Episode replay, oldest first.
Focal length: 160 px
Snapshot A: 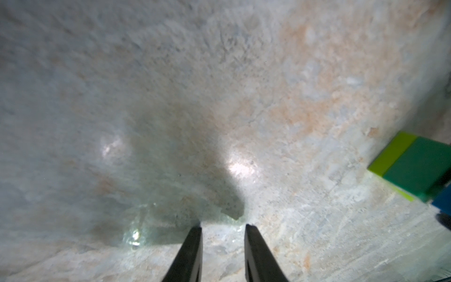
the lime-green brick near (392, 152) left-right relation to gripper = right
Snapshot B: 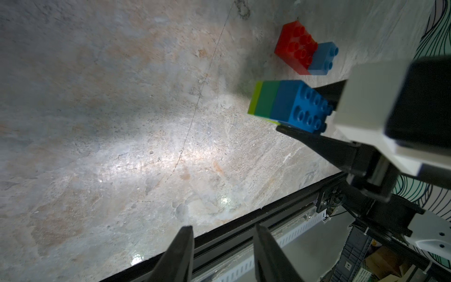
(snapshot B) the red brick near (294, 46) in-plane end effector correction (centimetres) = right 8.5; up 9.9
